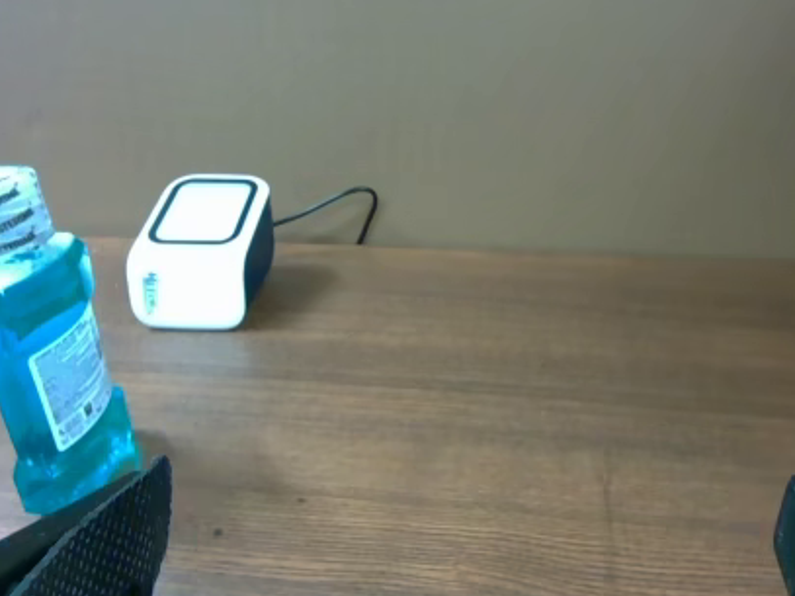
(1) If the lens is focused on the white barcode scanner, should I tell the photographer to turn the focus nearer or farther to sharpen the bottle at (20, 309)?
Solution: Nearer.
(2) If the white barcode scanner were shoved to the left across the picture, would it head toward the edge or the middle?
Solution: The edge.
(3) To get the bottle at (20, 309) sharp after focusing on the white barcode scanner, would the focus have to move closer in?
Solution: Yes.
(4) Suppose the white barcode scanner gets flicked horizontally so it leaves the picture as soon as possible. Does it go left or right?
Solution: Left.
